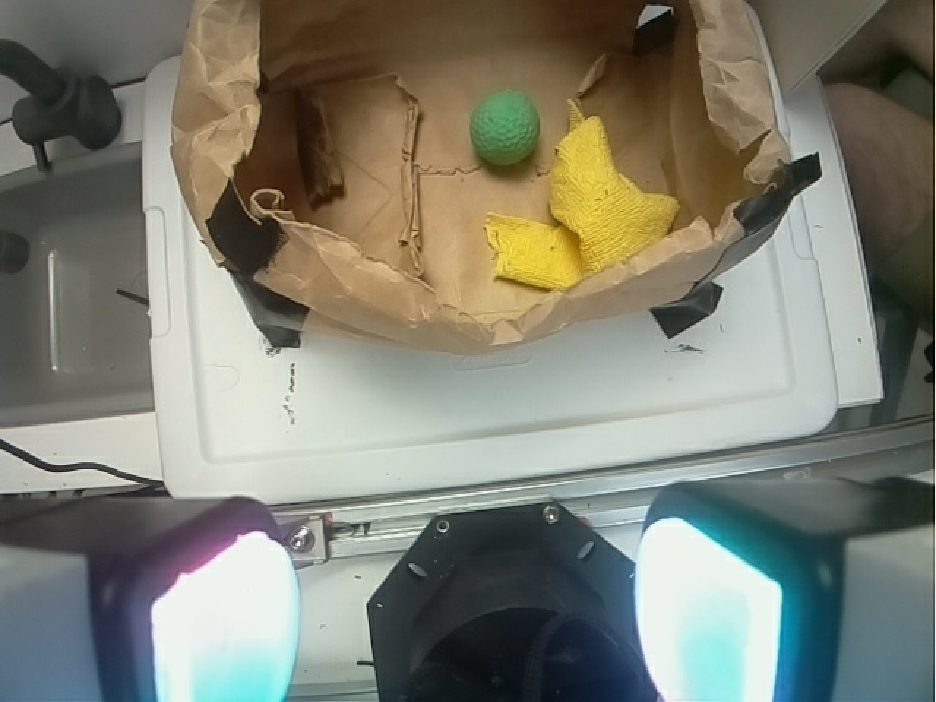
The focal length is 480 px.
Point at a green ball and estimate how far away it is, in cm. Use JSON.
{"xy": [505, 120], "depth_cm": 26.5}
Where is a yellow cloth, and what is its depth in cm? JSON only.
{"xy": [612, 220], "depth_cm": 24.1}
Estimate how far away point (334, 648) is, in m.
0.277
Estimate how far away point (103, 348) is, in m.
0.360
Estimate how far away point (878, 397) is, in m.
0.284
